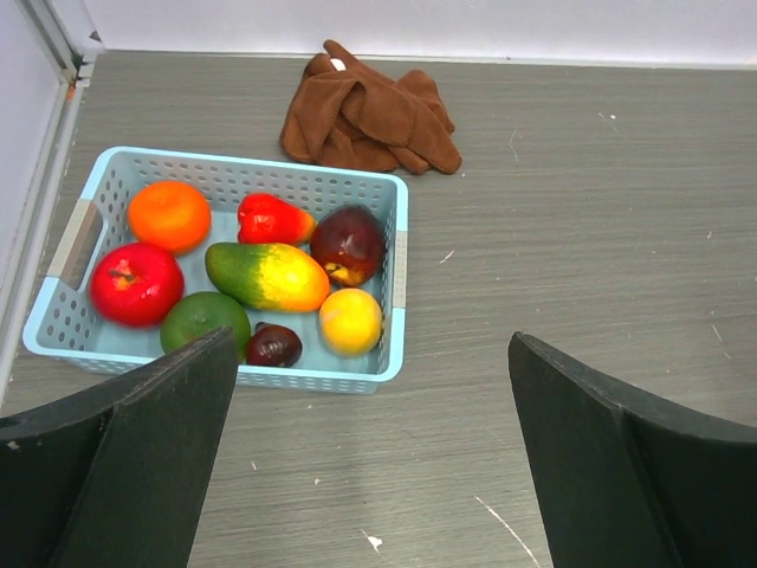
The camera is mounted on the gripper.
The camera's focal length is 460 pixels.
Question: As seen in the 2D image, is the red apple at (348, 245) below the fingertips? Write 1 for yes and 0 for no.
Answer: 0.

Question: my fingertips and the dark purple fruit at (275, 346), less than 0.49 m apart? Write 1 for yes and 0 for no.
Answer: 1

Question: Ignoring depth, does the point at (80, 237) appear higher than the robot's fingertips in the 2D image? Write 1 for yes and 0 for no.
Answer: 1.

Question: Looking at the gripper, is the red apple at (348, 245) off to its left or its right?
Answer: In the photo, the red apple at (348, 245) is found to the left of the gripper.

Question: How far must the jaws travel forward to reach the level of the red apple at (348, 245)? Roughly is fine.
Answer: Ignoring sideways offset, the red apple at (348, 245) is ahead of the fingertips along the gripper's pointing direction by 0.22 m.

